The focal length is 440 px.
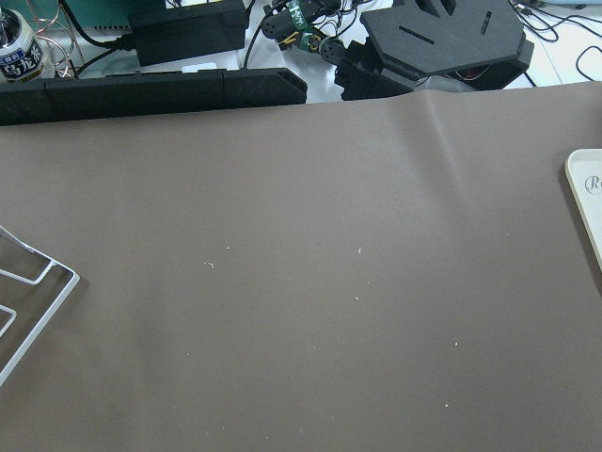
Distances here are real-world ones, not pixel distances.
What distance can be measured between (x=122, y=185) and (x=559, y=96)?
1.995 ft

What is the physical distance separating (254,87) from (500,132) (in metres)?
0.336

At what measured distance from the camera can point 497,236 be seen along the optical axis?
53.1 centimetres

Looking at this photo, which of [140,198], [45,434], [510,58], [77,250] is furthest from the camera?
[510,58]

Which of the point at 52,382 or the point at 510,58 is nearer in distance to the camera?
the point at 52,382

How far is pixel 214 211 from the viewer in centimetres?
48.2

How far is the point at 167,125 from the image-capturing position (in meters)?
0.512

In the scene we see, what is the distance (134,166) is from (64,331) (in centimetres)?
18.6

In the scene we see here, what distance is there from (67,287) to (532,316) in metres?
0.498

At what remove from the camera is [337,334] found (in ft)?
1.493

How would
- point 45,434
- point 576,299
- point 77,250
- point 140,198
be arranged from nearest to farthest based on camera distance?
point 45,434
point 77,250
point 140,198
point 576,299

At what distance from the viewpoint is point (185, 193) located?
485 millimetres

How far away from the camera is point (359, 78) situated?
2.028 feet

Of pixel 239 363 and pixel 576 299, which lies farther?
pixel 576 299

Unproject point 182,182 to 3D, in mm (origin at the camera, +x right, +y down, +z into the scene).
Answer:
(-133, -52, 489)

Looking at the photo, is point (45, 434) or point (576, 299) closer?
point (45, 434)

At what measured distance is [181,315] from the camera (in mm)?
436

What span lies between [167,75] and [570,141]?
1.762ft

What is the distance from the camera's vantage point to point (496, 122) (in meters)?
0.596

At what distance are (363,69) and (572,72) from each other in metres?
0.469

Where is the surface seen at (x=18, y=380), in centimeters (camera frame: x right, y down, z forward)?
(-25.5, 13.7, 39.2)

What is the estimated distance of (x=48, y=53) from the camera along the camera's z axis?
1.616ft

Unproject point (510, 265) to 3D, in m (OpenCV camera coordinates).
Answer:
(0.248, 0.043, 0.519)
